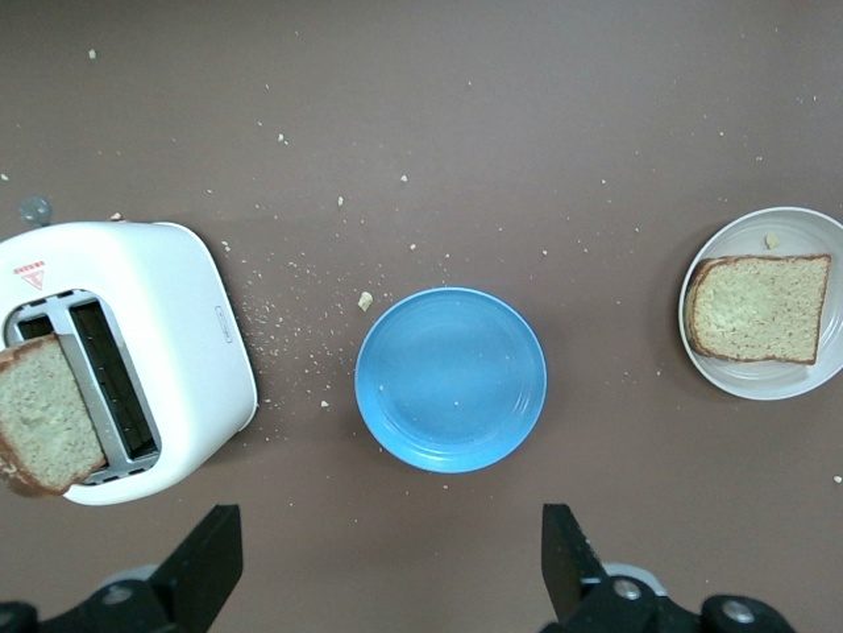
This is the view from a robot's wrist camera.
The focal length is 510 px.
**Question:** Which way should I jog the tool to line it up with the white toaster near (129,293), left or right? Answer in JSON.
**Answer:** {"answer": "left"}

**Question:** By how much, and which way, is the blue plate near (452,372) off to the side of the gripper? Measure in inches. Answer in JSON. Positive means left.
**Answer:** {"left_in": -1.5}

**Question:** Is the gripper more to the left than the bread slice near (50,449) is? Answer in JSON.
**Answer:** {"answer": false}

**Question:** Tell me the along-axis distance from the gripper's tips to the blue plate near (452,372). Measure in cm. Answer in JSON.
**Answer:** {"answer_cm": 37.9}

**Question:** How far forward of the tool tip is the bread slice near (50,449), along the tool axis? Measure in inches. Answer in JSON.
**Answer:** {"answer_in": 7.4}

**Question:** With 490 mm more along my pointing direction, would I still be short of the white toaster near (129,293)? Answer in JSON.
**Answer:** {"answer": false}

